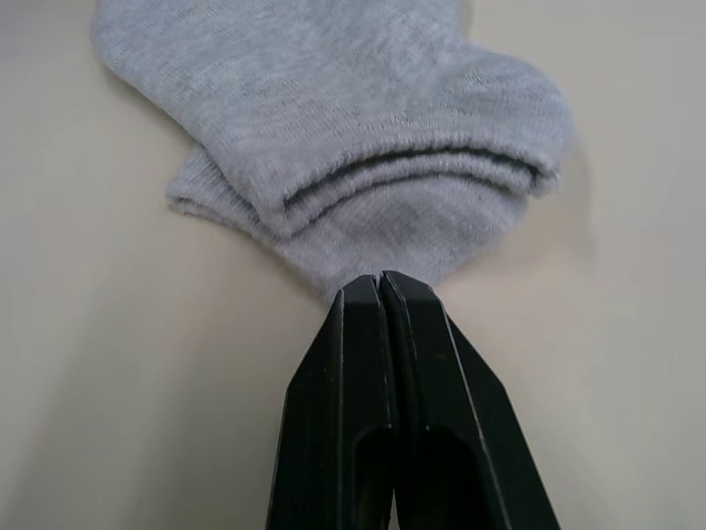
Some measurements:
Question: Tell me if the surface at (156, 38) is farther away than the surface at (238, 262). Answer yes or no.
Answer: Yes.

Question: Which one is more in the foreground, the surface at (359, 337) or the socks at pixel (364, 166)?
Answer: The surface at (359, 337).

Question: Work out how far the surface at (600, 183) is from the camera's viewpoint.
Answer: 11.4 centimetres.

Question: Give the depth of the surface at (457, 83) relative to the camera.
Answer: 11.9 centimetres.

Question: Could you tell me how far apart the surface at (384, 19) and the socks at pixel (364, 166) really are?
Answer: 6.6 centimetres.

